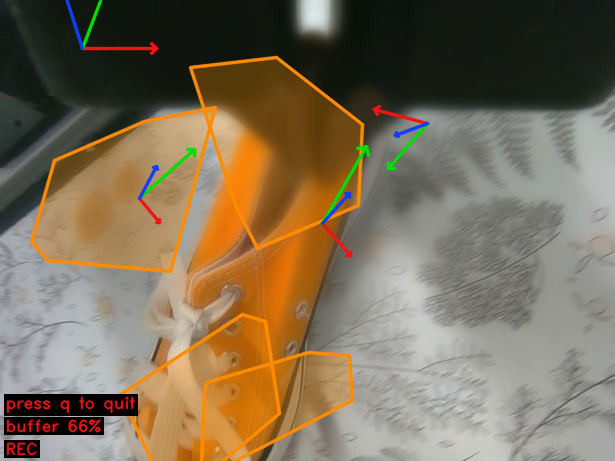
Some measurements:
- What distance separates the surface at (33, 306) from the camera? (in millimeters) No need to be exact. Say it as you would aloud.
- two hundred ninety-three millimetres
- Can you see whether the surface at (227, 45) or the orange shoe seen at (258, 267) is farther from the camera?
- the orange shoe seen at (258, 267)
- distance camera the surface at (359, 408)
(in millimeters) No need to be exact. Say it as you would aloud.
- one hundred ninety millimetres
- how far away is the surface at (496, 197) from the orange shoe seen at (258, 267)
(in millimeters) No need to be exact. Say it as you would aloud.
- one hundred seventeen millimetres
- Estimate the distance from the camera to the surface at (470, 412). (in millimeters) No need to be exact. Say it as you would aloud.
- one hundred seventy-one millimetres
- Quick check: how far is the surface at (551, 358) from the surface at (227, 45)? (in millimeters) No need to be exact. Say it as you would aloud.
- one hundred eighty-eight millimetres
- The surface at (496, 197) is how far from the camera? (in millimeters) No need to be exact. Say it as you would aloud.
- one hundred seventy-five millimetres
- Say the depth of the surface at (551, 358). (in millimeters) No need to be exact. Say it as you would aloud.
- one hundred sixty-one millimetres
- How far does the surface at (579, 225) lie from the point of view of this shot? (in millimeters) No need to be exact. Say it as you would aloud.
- one hundred sixty-one millimetres
